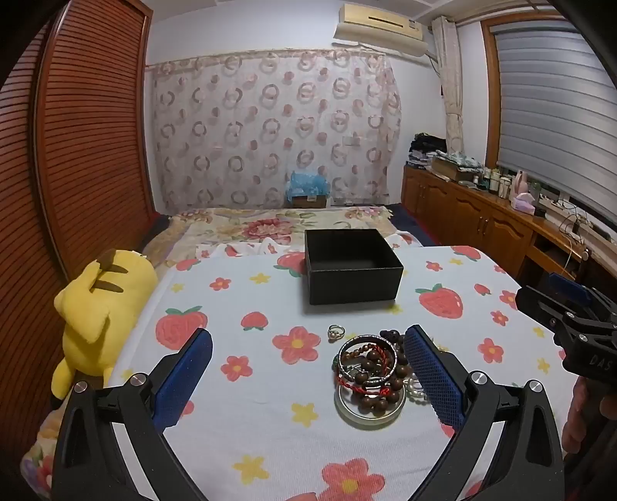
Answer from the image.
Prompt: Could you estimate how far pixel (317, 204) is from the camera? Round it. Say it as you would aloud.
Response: one hundred ninety-eight centimetres

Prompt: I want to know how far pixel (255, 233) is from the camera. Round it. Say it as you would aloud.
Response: one hundred twenty-two centimetres

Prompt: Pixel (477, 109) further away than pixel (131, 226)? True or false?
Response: true

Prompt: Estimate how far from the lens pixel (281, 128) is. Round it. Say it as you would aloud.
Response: one hundred eighty-four centimetres

